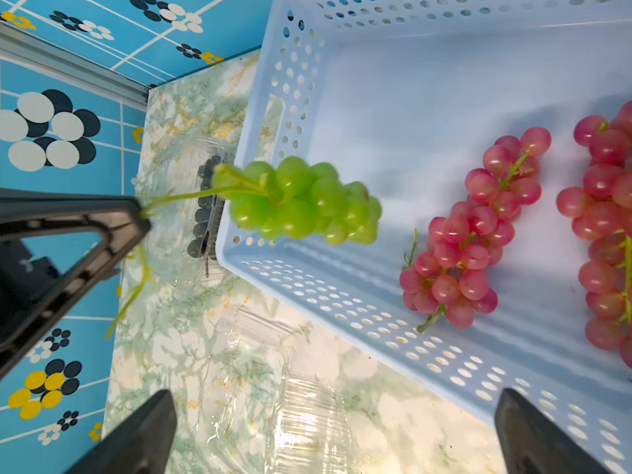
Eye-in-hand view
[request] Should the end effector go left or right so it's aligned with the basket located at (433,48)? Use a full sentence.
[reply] From the hand's current position, the basket located at (433,48) is to the right.
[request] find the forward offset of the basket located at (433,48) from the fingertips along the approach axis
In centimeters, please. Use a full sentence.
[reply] The gripper's remaining advance to be level with the basket located at (433,48) is 26.1 centimeters.
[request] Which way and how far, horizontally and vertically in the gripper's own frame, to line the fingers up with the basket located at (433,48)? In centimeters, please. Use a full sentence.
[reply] To center the basket located at (433,48) on the tool axis, the gripper moves 9.2 centimeters to the right and 8.6 centimeters up.
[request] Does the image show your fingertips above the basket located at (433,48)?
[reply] No.
